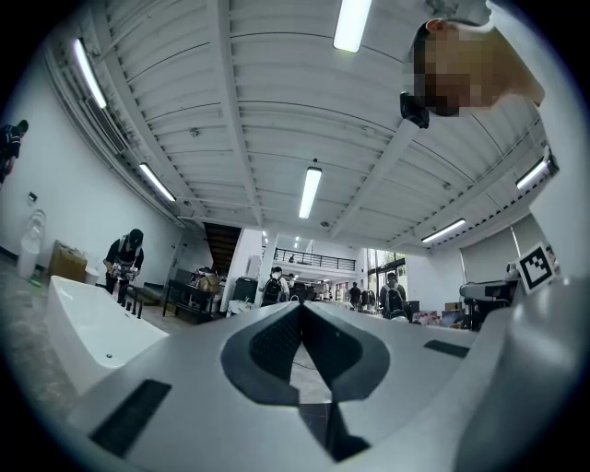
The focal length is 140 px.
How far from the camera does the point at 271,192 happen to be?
2.542 metres

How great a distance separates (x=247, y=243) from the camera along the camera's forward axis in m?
3.971

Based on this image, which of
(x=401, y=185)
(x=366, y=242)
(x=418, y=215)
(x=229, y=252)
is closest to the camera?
(x=401, y=185)

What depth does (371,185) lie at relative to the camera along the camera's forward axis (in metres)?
1.818

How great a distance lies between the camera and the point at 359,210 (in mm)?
2673

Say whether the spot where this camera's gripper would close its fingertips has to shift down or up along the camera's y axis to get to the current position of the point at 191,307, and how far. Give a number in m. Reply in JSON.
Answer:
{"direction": "down", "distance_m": 1.561}

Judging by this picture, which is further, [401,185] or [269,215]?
[269,215]

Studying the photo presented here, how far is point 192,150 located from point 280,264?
4478 millimetres

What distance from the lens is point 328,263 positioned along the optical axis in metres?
5.325

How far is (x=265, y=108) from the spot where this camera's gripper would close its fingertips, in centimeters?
184.5

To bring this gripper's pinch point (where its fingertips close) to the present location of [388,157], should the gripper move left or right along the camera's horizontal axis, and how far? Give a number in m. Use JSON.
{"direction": "right", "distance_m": 1.091}

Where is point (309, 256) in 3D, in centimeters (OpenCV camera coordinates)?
(46.3, 87.8, 541.5)

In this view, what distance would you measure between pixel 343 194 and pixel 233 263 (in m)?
2.946

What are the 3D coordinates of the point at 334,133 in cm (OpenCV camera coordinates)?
(42.7, -118.4, 138.7)

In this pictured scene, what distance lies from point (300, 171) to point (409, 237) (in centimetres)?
308.8

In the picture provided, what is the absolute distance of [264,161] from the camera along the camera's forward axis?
191.7 centimetres

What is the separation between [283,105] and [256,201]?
183.3cm

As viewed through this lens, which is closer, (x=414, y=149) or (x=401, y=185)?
(x=414, y=149)

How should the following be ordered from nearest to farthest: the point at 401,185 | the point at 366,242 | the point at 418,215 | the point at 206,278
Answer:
the point at 401,185, the point at 418,215, the point at 206,278, the point at 366,242

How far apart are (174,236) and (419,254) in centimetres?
814.8

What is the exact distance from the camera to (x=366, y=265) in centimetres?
497.8

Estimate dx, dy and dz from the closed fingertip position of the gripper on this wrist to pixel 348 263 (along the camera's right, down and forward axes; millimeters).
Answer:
(2048, 1119, 5316)

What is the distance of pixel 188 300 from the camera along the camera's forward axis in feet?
8.730

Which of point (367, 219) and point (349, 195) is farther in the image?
point (367, 219)

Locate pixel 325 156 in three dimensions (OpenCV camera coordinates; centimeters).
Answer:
(38.0, -105.2, 170.5)

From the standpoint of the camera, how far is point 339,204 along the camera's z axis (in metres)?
2.591

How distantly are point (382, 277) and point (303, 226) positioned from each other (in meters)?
4.019
